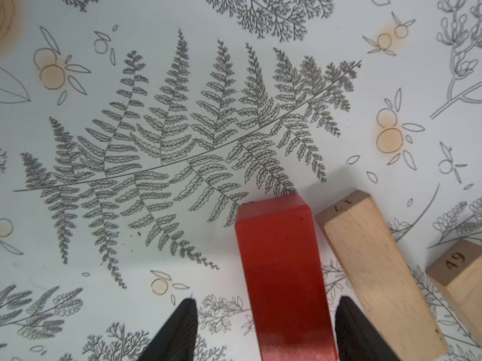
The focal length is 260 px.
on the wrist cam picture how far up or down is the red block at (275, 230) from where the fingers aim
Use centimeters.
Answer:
Up 2.4 cm.
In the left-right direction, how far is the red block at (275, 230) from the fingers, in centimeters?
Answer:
Right 0.5 cm.
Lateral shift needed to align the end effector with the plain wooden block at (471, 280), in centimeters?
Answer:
Right 9.2 cm.
